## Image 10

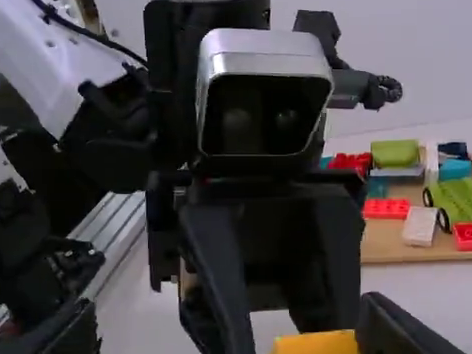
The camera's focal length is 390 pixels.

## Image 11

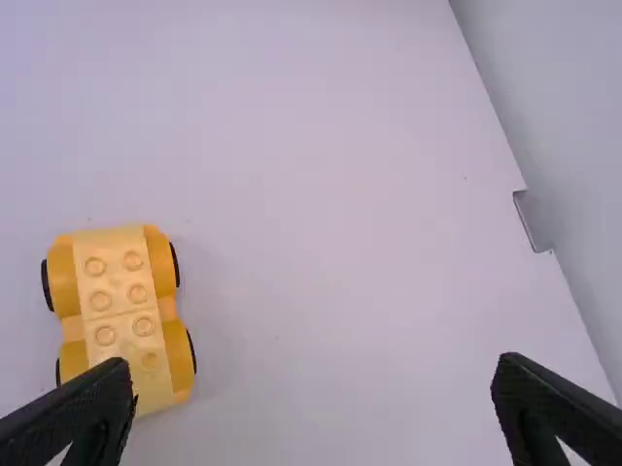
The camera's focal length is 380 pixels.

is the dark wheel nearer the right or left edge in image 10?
right
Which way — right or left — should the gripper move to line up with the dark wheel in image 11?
left
